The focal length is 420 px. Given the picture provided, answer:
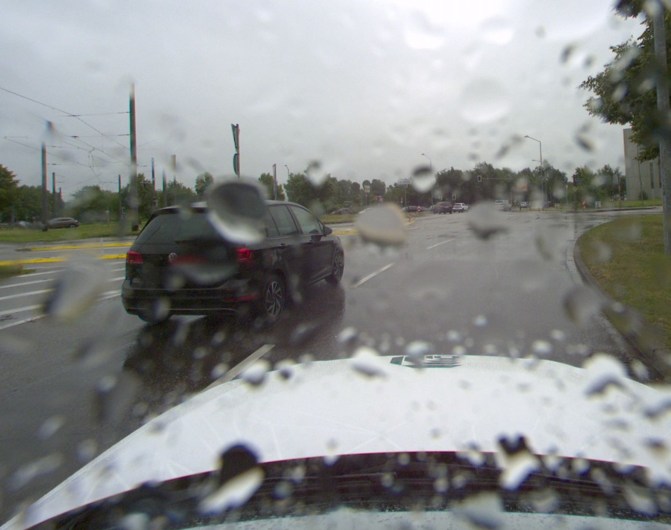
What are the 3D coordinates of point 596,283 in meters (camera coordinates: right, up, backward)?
(4.28, -0.33, -6.36)

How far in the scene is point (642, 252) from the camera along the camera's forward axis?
30.5ft

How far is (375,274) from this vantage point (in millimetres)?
8851

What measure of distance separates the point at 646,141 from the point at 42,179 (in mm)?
45398

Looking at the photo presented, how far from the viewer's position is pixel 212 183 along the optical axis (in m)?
84.0

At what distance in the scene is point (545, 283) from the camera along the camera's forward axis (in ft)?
23.1

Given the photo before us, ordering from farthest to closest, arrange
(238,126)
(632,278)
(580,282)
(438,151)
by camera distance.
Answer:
(438,151), (238,126), (580,282), (632,278)

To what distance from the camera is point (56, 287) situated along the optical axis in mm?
9377

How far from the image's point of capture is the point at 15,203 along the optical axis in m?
69.7

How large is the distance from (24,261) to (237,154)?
6.57 metres

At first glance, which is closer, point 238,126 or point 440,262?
point 440,262

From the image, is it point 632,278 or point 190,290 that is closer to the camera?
point 190,290

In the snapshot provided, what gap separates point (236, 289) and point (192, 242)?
70 centimetres

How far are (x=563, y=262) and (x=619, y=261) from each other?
1.25 m

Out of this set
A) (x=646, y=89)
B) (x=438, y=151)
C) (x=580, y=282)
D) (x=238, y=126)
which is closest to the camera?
(x=580, y=282)

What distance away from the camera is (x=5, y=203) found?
6953cm

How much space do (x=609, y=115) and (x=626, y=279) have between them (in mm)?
7180

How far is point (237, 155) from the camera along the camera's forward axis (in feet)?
40.3

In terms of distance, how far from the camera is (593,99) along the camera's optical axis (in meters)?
12.0

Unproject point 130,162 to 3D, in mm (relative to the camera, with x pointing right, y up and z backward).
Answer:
(-11451, 6054, -26469)

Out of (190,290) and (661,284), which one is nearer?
(190,290)

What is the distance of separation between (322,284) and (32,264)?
989 centimetres

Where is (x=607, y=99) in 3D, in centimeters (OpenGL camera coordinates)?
(774, 457, -1025)
